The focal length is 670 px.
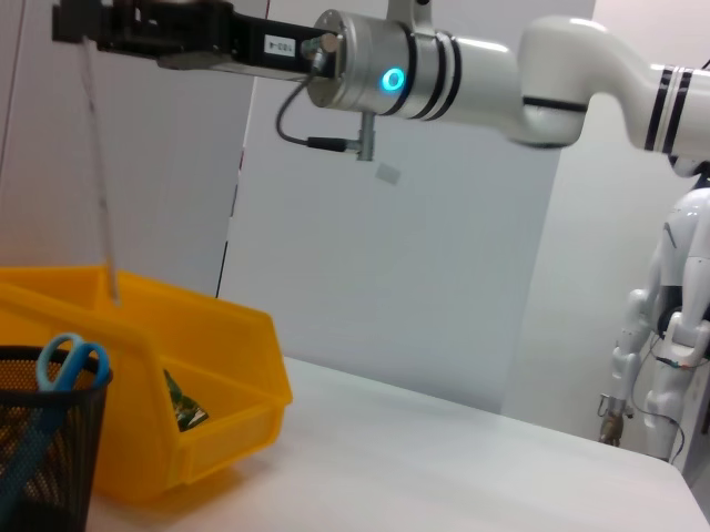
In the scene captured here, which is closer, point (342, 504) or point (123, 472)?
point (123, 472)

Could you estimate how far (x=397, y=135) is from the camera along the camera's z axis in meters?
0.847

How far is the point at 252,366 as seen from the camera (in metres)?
0.538

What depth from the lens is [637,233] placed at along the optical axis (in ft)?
7.690

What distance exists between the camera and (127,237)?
0.693 meters

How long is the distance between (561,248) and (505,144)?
1.707m

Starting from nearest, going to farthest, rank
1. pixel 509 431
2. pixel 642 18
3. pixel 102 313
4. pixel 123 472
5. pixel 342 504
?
1. pixel 123 472
2. pixel 342 504
3. pixel 102 313
4. pixel 509 431
5. pixel 642 18

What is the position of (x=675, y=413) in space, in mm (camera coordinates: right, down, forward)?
(797, 354, 1661)

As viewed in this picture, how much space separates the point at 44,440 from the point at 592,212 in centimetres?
229.9

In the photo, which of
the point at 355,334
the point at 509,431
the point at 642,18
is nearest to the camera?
the point at 509,431

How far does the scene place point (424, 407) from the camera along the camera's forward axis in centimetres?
78.3

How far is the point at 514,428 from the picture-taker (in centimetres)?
76.9

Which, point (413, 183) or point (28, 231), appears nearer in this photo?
point (28, 231)

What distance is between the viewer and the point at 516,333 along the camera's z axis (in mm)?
826

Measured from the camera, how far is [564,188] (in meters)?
2.415

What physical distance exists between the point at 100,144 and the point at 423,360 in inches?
18.07

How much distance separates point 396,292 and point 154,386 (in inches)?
18.88

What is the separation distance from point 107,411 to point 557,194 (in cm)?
220.9

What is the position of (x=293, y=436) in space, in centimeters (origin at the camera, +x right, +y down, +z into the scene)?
(-5.0, 15.4, 62.3)

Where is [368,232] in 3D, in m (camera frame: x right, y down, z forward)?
(0.027, -0.047, 0.865)

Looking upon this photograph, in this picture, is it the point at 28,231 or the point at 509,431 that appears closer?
the point at 28,231

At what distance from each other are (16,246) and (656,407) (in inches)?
61.96

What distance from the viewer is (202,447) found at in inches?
17.23
